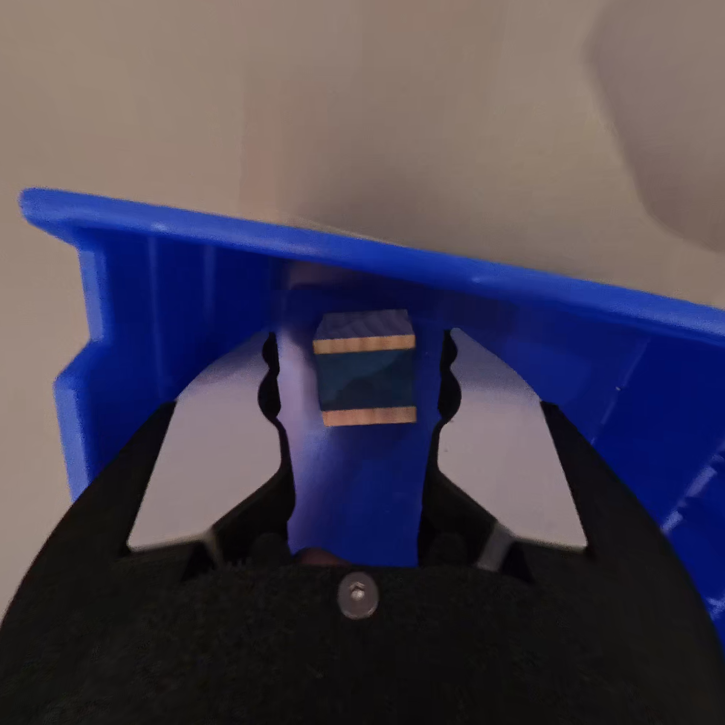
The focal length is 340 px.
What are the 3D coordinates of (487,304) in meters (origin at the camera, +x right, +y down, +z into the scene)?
(0.059, -0.028, 0.161)

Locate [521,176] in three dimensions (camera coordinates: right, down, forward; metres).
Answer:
(0.067, -0.079, 0.143)

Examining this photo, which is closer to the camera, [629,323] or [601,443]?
[629,323]

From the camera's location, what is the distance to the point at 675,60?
12.6 cm

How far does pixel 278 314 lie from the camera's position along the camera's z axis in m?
0.168

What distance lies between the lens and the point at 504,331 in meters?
0.166

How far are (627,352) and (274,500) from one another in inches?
7.05

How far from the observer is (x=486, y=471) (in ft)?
0.235

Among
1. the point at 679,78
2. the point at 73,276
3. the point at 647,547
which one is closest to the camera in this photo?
the point at 647,547

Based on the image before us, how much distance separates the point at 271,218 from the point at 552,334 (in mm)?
142

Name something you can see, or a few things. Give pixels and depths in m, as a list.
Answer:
- blue plastic bin [574, 345]: 0.167 m
- small wooden cube [364, 369]: 0.134 m

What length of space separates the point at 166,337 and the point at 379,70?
127 millimetres

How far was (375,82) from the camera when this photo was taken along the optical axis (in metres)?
0.132

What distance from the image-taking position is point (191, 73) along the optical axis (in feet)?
0.434

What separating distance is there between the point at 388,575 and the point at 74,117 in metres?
0.200

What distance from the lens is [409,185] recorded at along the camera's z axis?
0.145 meters

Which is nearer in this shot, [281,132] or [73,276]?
[281,132]

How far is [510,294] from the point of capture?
61mm
